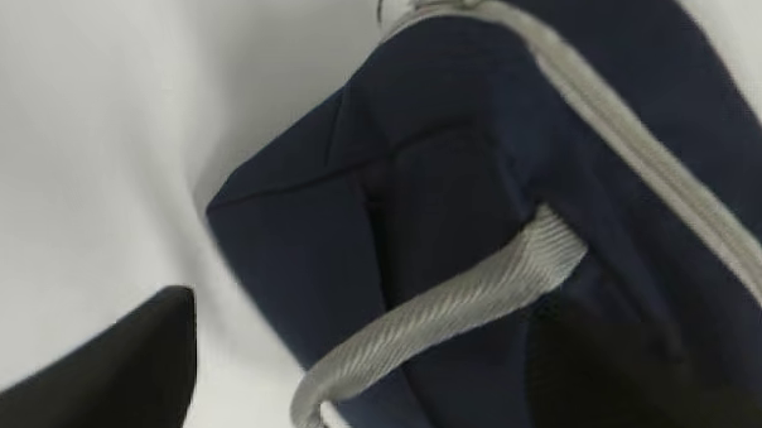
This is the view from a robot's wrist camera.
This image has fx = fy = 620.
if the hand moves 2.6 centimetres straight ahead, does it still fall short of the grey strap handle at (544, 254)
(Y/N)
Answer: Y.
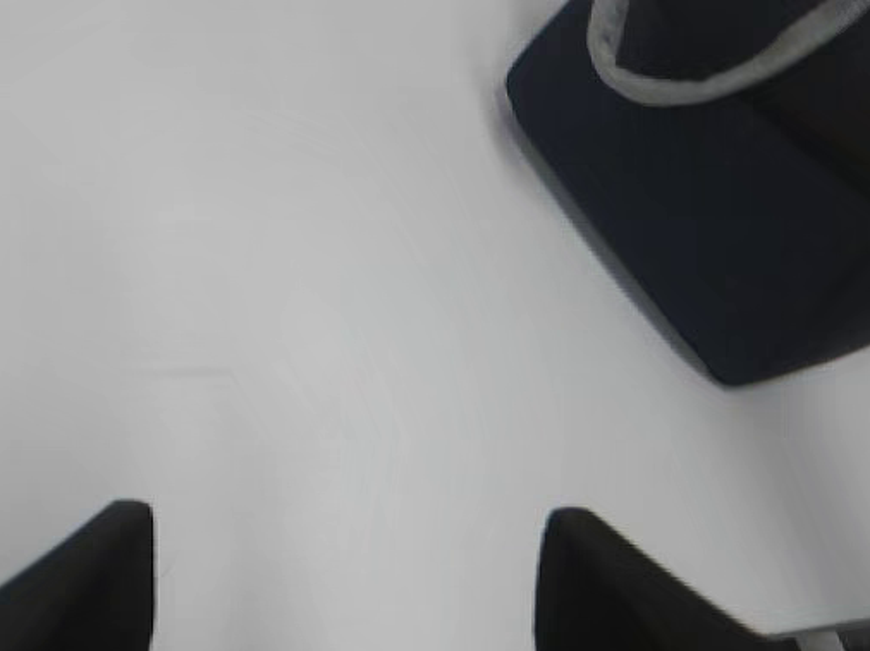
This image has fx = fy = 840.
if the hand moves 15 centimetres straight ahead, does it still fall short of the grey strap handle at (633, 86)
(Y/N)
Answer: Y.
